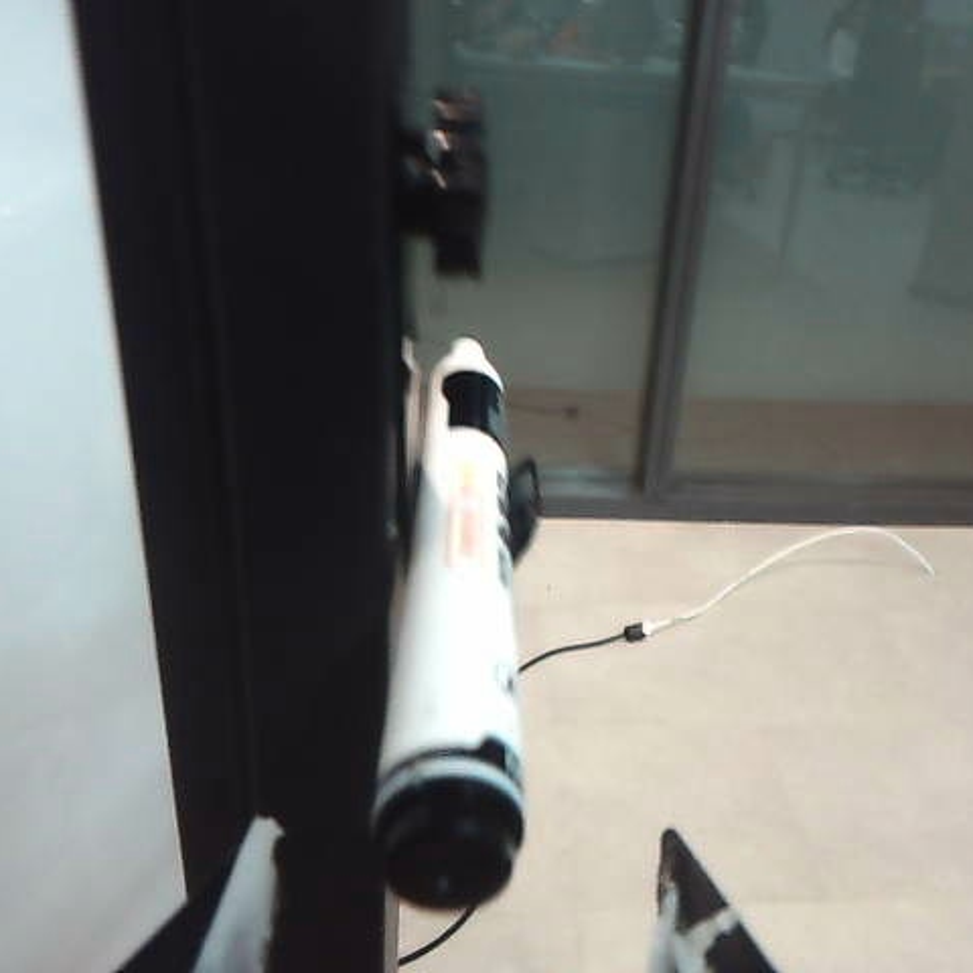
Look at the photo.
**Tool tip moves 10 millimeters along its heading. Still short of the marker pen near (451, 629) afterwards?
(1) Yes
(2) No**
1

